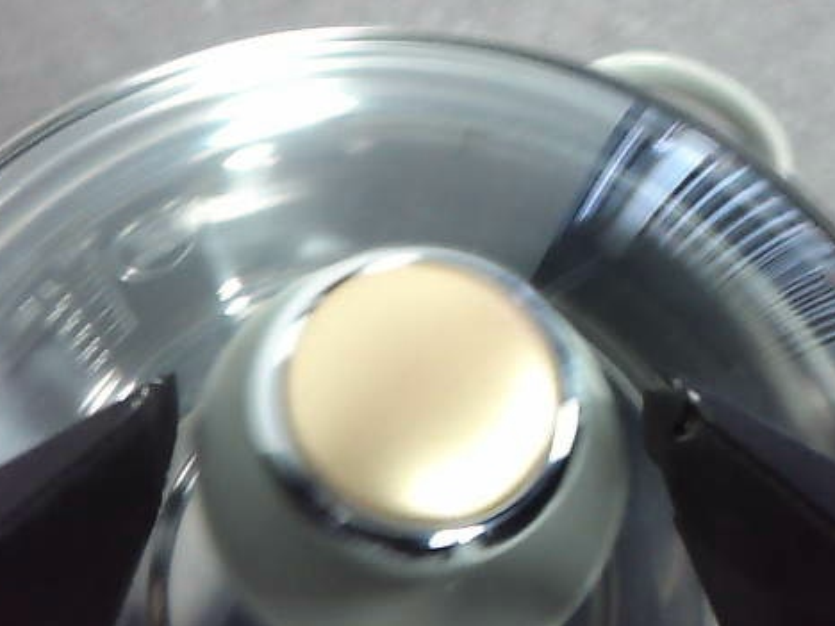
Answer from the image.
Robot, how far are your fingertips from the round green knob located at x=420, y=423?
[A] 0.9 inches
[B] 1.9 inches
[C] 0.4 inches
A

